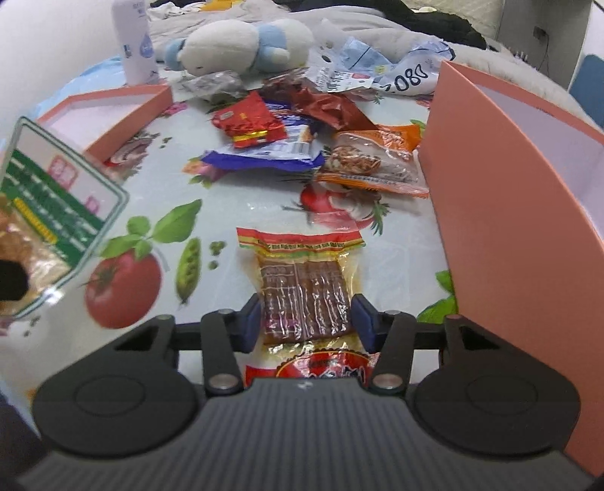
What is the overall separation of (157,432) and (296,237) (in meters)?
0.149

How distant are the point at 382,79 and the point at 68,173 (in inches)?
17.21

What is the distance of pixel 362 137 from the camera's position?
0.809 ft

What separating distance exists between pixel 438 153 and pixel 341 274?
153 mm

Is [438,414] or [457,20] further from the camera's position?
[457,20]

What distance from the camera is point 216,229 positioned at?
20.9 centimetres

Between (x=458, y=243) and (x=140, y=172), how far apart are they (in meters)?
0.303

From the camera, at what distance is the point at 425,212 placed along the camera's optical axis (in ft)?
0.766

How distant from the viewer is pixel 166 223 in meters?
0.210

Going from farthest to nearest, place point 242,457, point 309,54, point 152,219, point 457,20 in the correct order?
point 457,20 → point 309,54 → point 152,219 → point 242,457

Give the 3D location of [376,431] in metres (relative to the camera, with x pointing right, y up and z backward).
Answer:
(0.013, -0.036, -0.041)

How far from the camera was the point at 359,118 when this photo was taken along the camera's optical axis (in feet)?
0.859

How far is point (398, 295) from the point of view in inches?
7.01

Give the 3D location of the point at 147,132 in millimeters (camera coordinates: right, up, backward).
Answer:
(-211, 135, -310)

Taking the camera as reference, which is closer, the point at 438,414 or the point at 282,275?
the point at 438,414

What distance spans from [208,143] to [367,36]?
1.349 feet

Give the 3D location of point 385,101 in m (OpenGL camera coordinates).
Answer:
(0.119, 0.200, -0.379)

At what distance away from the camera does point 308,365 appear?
130 mm

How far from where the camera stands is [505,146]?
123 mm

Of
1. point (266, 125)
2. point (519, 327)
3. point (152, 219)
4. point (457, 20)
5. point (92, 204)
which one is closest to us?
point (519, 327)

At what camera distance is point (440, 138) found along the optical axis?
0.224 meters

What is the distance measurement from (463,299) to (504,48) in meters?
1.705

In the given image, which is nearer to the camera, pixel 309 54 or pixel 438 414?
pixel 438 414
